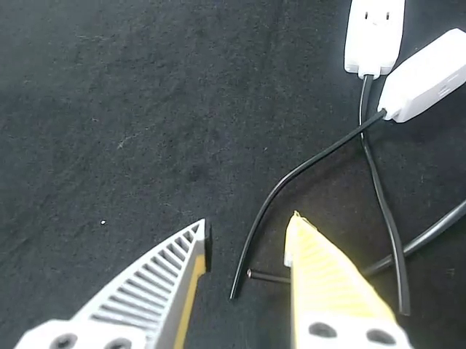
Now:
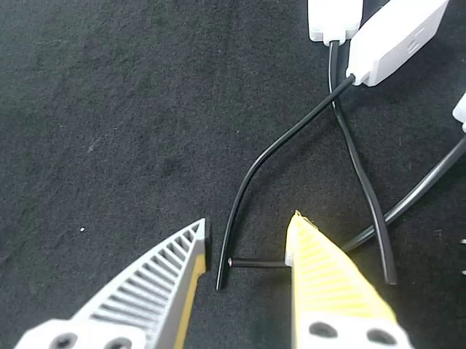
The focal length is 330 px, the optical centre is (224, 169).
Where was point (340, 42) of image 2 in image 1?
[374, 77]
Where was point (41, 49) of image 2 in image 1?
[82, 43]
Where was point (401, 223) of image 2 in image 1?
[418, 258]
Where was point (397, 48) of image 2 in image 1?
[431, 90]
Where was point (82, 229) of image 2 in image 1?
[103, 222]
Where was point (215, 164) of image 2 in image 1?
[241, 177]
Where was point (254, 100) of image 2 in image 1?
[285, 120]
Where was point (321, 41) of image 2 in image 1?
[356, 72]
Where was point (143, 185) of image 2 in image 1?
[168, 187]
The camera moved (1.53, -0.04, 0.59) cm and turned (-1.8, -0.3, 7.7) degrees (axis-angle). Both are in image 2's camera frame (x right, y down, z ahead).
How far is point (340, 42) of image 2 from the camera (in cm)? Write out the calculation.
In image 1: (374, 77)
Lens distortion: small
Without the rotation = (374, 77) rotated by (1.8, 0.3, -7.7) degrees = (363, 46)
Shift in x = 363 − 340 = 23 px
Pixels from centre = 363 − 224 = 139 px
Depth = (focal length × move right − pixels from centre × move ahead) ÷ shift = (330 × 1.53 − 139 × 0.59) ÷ 23 = (504.9 − 82.01) ÷ 23 = 422.89 ÷ 23 = 18.4 cm
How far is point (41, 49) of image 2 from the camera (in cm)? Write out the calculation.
In image 1: (82, 43)
Lens distortion: small
Without the rotation = (82, 43) rotated by (1.8, 0.3, -7.7) degrees = (66, 52)
Shift in x = 66 − 41 = 25 px
Pixels from centre = 66 − 224 = -158 px
Depth = (focal length × move right − pixels from centre × move ahead) ÷ shift = (330 × 1.53 − (-158) × 0.59) ÷ 25 = (504.9 − (-93.22)) ÷ 25 = 598.12 ÷ 25 = 23.9 cm
